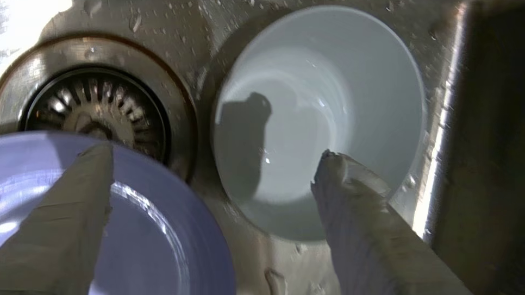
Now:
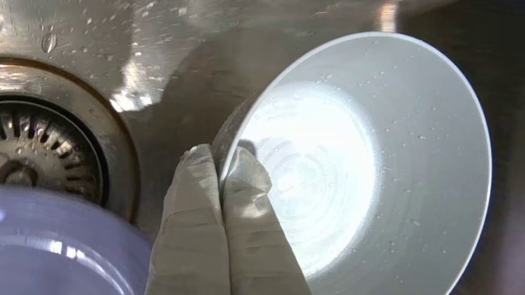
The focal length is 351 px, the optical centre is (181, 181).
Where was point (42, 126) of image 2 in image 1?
[120, 94]
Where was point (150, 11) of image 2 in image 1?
[222, 0]
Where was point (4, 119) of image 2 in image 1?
[91, 85]
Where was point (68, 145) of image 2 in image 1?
[139, 112]
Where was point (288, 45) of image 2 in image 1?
hidden
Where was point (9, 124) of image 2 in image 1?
[95, 89]
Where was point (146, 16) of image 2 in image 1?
[219, 5]
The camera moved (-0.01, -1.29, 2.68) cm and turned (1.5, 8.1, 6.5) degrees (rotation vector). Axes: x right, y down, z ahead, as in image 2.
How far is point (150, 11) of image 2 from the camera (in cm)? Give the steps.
Match in image 1: (222, 0)
Lens distortion: small
Without the rotation = (222, 0) rotated by (-1.5, -8.1, -6.5) degrees = (152, 11)
Disparity in x = 152 - 150 = 2 px, too small to triangulate
Depth by eye ≈ 18.9 cm
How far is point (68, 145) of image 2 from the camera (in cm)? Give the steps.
Match in image 1: (139, 112)
Lens distortion: small
Without the rotation = (139, 112) rotated by (-1.5, -8.1, -6.5) degrees = (81, 128)
Disparity in y = 128 - 145 = -17 px
Pixels from centre = 128 - 181 = -53 px
Depth = (focal length × move down - pixels from centre × move ahead) / disparity = (351 × (-1.29) - (-53) × 2.68) / (-17) = (-452.79 - (-142.04)) / (-17) = -310.75 / (-17) = 18.3 cm
